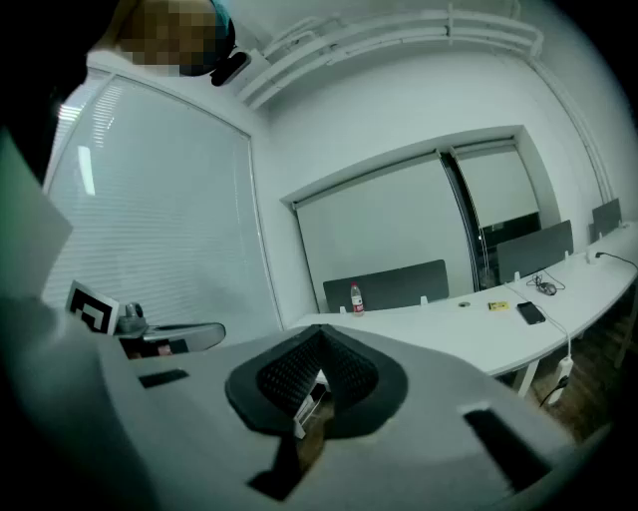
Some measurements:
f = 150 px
camera-to-surface at (223, 242) distance = 80.4 cm
camera-to-surface at (381, 150) distance = 91.9 cm
camera-to-surface at (375, 153) distance = 94.0 cm
camera-to-surface at (288, 160) distance = 127.5 cm
